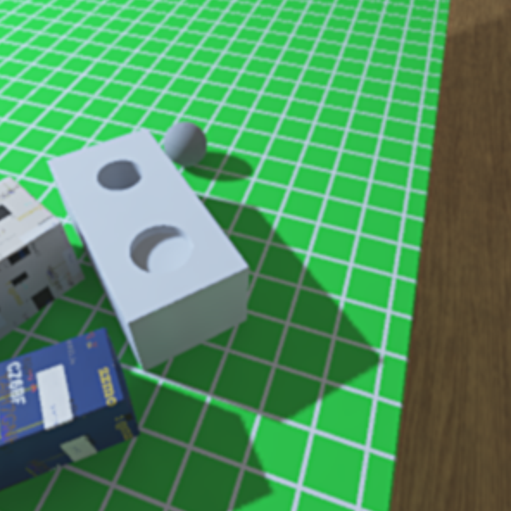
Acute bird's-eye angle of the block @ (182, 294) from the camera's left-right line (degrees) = 58
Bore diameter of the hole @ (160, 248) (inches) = 1.6
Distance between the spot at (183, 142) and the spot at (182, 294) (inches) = 7.0
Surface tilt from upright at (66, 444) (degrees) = 0
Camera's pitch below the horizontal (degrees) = 52
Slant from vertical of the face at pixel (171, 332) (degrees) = 0
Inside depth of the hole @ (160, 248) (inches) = 0.3
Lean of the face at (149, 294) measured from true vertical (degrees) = 90
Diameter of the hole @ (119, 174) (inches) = 1.3
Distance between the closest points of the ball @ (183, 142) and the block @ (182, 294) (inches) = 0.9
